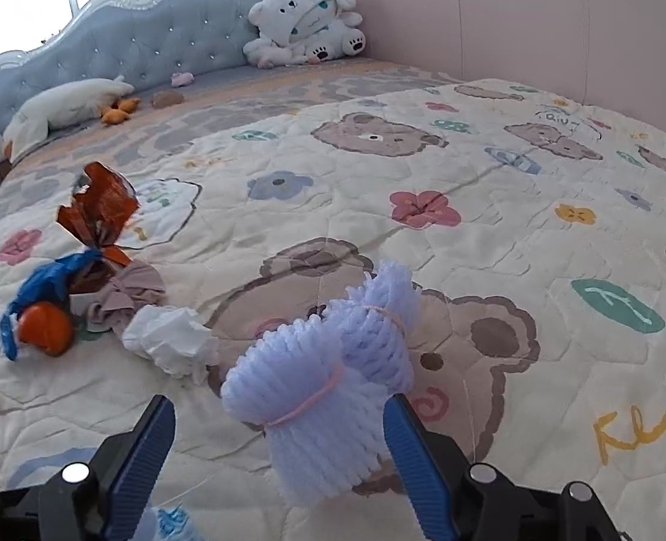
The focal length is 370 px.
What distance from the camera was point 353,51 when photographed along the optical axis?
1.744m

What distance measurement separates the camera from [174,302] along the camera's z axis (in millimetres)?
278

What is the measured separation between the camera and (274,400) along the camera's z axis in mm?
148

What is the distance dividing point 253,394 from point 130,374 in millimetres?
130

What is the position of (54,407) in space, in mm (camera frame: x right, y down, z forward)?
(-195, 95, 191)

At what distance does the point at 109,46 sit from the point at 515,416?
2075 mm

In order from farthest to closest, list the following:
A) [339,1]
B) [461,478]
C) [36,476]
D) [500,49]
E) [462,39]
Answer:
[339,1]
[462,39]
[500,49]
[36,476]
[461,478]

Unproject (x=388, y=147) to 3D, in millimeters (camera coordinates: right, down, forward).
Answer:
(89, -191, 549)

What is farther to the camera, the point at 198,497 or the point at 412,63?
the point at 412,63

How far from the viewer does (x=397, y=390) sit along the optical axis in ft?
0.602

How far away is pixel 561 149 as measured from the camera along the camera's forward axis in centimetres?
61.3

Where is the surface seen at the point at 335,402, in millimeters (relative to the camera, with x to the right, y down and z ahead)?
(2, 57, 152)

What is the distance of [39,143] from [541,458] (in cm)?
169.7

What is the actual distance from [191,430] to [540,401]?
0.218 metres

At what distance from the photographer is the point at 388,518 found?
5.91 inches

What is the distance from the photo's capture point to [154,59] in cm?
152.4

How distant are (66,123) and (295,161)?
1.346 meters

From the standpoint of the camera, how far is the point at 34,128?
109.3 centimetres

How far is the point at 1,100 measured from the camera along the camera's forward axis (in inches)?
43.13

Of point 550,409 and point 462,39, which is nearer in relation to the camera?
point 550,409

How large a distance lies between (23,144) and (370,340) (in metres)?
1.640

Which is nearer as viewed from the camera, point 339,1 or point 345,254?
point 345,254

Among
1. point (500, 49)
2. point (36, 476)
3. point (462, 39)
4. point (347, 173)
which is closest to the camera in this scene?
point (36, 476)
